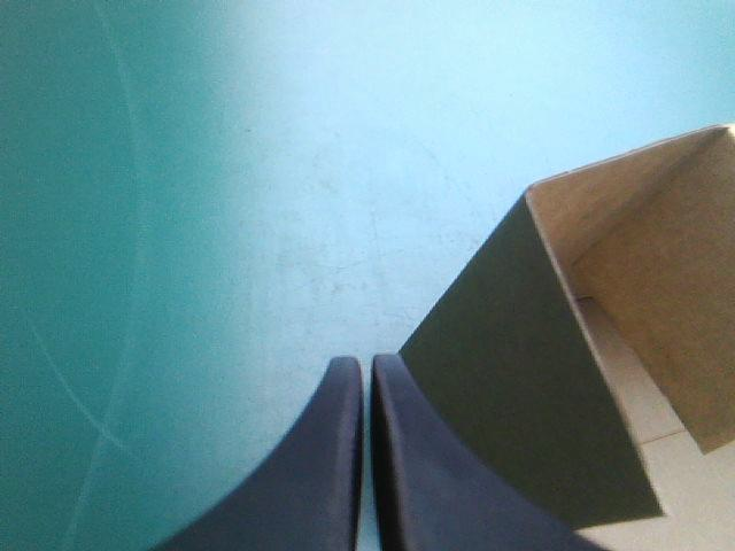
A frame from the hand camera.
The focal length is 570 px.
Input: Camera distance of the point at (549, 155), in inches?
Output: 18.6 in.
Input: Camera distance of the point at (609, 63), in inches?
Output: 21.4 in.
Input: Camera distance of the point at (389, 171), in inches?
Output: 17.1 in.
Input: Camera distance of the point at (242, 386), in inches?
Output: 13.1 in.
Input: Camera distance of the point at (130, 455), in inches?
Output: 12.0 in.
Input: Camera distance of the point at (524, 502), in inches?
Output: 2.7 in.
